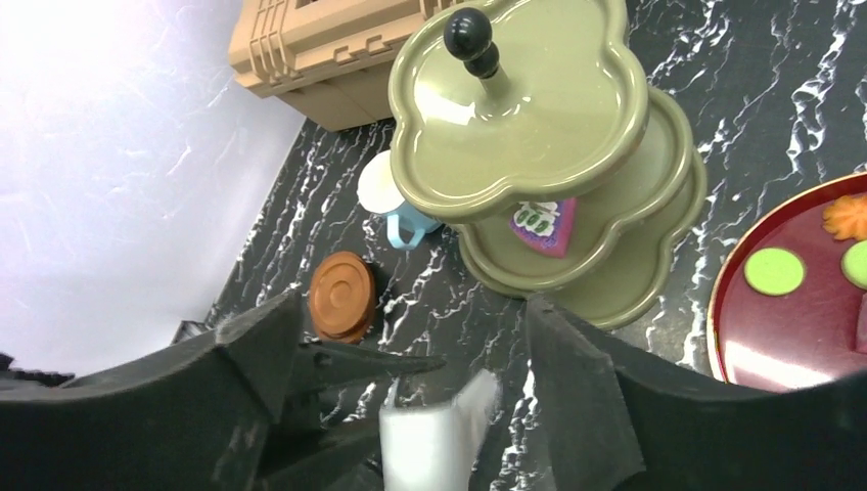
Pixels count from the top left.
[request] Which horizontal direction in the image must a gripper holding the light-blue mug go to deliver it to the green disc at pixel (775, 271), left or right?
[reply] right
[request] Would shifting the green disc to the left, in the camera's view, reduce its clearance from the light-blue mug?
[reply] yes
